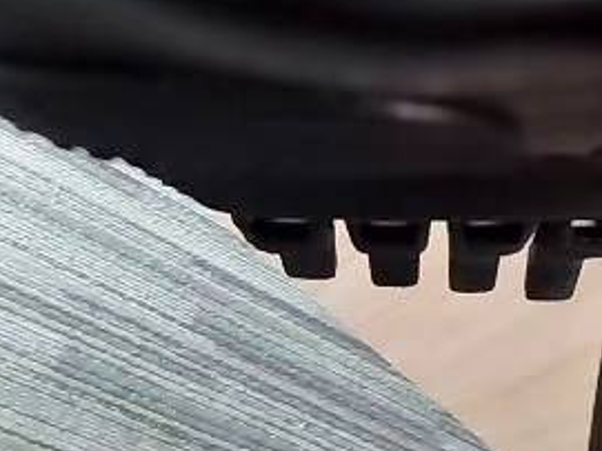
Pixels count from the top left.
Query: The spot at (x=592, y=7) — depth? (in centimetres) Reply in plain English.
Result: The depth is 4.3 centimeters.
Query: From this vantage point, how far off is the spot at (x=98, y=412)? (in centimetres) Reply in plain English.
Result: The depth is 51.9 centimeters.
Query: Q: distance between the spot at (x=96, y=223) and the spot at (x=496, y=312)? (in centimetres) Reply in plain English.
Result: Around 33.1 centimeters.
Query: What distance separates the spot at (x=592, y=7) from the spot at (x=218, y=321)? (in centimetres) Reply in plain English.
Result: About 54.8 centimeters.
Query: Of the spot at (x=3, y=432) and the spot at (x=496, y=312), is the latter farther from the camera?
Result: No
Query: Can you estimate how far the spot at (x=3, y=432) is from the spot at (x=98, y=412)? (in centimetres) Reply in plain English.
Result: 6.1 centimeters or so.
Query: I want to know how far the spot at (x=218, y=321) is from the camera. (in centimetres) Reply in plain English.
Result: It's about 57.5 centimeters away.
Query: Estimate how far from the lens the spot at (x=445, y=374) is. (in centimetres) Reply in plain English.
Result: It's roughly 51.2 centimeters from the lens.
